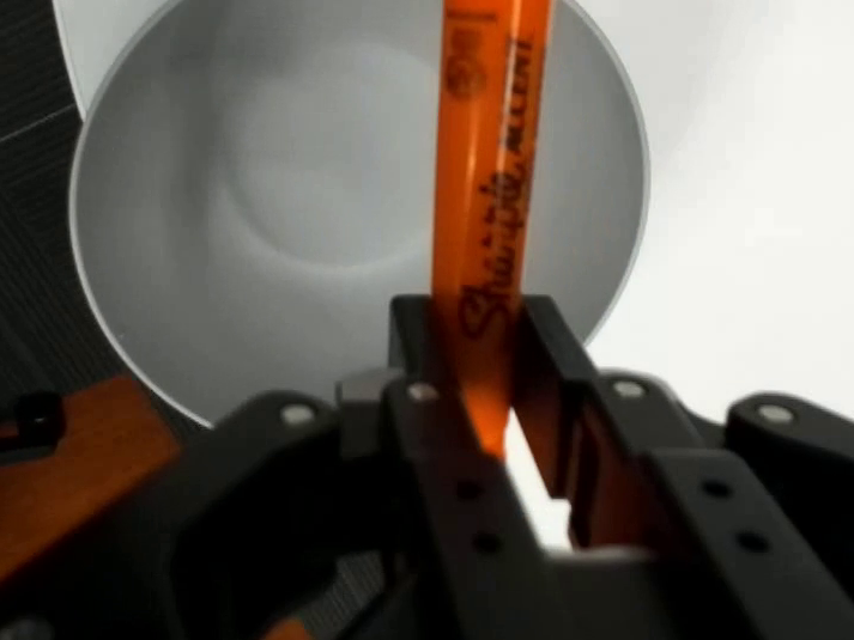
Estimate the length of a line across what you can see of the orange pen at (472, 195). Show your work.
Real span ≈ 1.7 cm
Edge pixels: (434, 193), (530, 198)
Span in pixels = √((530 - 434)² + (198 - 193)²) = 96 px
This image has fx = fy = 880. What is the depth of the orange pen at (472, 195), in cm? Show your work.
Distance from the camera = focal length × real span / span in pixels = 880 × 1.7 / 96 = 15.6 cm
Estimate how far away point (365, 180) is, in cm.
31.4
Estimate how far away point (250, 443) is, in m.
0.114
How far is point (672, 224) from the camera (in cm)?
33.8
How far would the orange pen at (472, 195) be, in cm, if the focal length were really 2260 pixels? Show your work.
Distance from the camera = focal length × real span / span in pixels = 2260 × 1.7 / 96 = 40.0 cm
